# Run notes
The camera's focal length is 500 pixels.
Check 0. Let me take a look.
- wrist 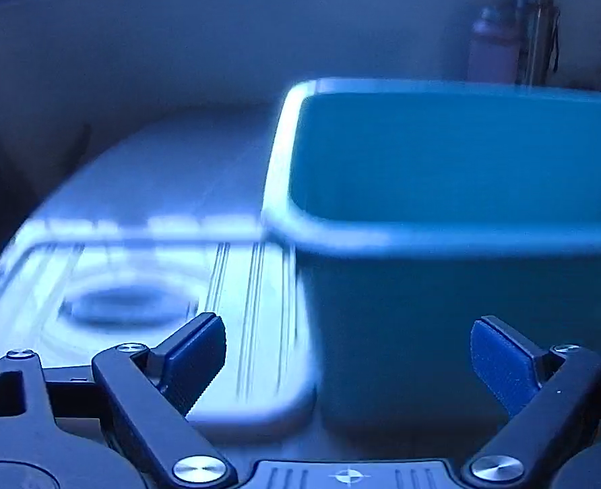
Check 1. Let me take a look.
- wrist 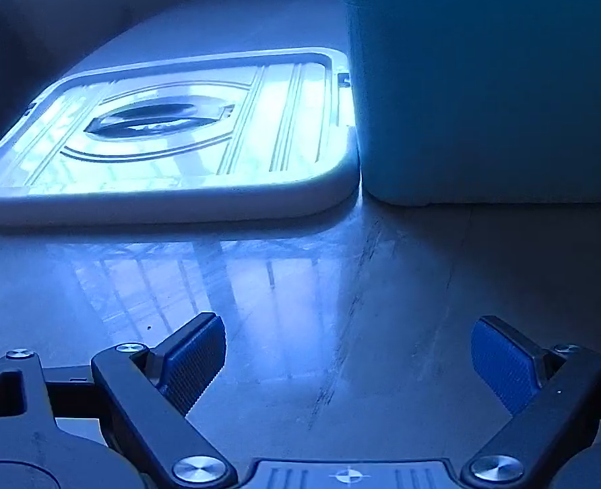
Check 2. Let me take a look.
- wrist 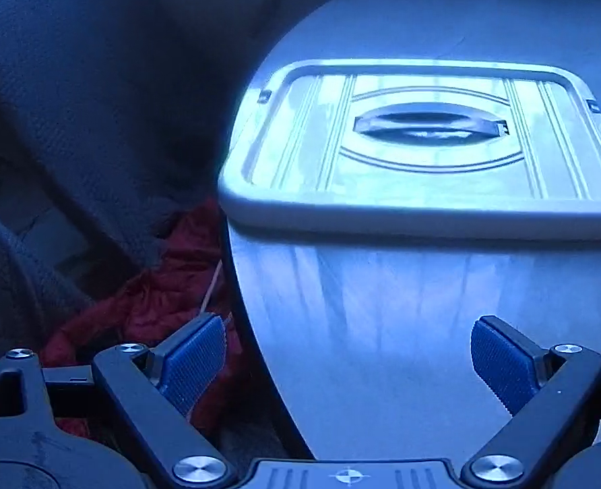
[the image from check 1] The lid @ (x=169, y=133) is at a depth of 0.37 m.
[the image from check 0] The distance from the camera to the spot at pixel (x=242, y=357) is 0.38 m.
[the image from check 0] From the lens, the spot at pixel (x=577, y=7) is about 0.75 m away.
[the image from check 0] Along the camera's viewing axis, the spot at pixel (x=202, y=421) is 0.33 m out.
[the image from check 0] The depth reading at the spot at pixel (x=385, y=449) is 0.32 m.
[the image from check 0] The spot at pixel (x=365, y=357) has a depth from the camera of 0.28 m.
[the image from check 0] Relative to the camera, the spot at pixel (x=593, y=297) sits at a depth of 0.24 m.
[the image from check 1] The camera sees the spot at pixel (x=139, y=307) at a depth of 0.26 m.
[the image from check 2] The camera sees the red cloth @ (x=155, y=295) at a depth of 0.68 m.
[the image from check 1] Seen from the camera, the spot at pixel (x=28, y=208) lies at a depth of 0.32 m.
